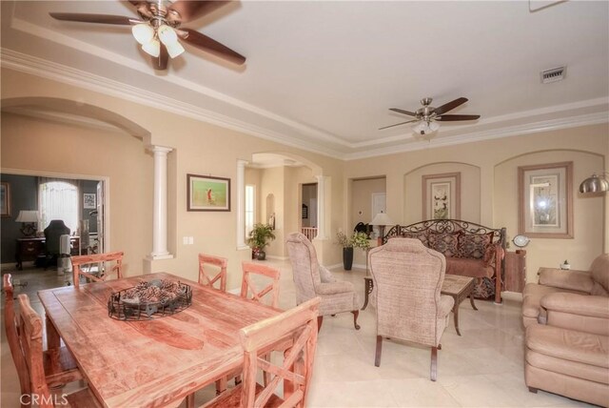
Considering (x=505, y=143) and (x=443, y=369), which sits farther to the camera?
(x=505, y=143)

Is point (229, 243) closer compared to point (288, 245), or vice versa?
point (288, 245)

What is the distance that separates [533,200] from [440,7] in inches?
175

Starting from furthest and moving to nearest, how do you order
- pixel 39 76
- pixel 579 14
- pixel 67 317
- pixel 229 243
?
pixel 229 243
pixel 39 76
pixel 579 14
pixel 67 317

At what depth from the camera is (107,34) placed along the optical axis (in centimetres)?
254

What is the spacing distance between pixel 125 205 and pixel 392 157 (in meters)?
5.57

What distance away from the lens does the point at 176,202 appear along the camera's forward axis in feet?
13.1

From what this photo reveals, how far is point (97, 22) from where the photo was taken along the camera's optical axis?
6.27 feet

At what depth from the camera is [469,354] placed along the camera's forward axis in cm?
282

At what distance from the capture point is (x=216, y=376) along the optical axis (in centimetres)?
117

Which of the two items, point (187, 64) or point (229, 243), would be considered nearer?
point (187, 64)

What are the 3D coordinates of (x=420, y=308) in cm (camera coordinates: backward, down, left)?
(-241, 90, -100)

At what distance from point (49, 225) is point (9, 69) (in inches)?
230

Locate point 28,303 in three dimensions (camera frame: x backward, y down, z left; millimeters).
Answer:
(-1326, 475, 1319)

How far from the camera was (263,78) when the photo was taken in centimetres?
340

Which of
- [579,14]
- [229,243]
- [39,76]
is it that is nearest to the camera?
[579,14]

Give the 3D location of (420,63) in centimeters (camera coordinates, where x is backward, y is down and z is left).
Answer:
(-307, -155, -128)

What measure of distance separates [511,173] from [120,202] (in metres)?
7.21

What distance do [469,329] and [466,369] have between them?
102cm

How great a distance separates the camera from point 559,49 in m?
2.80

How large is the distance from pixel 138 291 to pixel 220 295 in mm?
546

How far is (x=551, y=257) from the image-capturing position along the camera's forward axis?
4883mm

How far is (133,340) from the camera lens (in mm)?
1377
